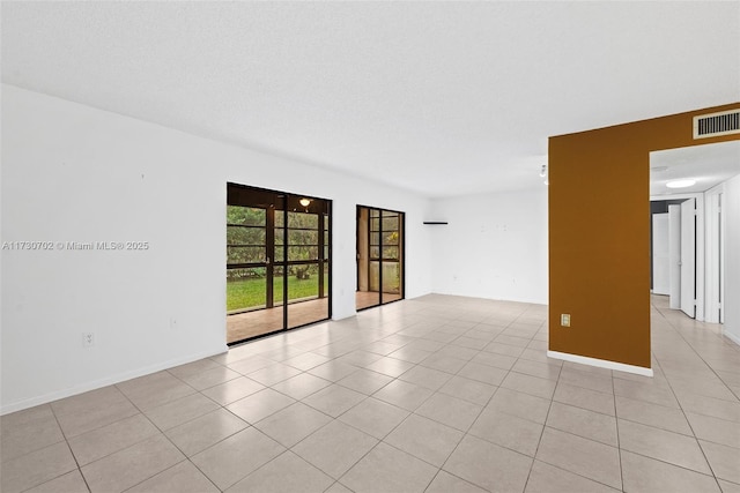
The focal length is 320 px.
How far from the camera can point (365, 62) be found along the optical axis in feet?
7.72

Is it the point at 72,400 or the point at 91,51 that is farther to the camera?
the point at 72,400

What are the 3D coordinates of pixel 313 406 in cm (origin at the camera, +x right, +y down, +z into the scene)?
(-48, 137, 272)

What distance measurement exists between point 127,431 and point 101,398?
80 cm

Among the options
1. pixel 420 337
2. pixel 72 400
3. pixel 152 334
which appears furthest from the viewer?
pixel 420 337

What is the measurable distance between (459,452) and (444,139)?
3.35 metres

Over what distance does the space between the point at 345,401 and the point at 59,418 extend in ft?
7.55

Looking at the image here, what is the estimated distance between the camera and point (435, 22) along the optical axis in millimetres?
1922

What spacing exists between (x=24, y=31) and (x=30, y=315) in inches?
88.2

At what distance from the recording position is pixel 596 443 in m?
2.20

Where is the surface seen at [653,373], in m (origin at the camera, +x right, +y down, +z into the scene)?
(3.05, 1.37, 3.42)

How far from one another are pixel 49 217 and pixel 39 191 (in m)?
0.24

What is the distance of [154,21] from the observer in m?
1.93

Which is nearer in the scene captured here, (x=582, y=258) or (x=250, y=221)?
(x=582, y=258)

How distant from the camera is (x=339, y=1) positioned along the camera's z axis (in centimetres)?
176

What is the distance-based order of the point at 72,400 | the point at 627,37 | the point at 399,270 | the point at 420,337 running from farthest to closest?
the point at 399,270 → the point at 420,337 → the point at 72,400 → the point at 627,37

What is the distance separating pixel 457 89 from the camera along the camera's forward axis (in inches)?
108

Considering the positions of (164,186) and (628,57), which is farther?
(164,186)

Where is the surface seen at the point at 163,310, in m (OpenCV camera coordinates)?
(-2.34, 0.72, 3.61)

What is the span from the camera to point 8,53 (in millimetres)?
2252

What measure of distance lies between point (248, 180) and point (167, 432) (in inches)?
123

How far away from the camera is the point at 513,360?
3.78 m

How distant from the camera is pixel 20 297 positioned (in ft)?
8.96
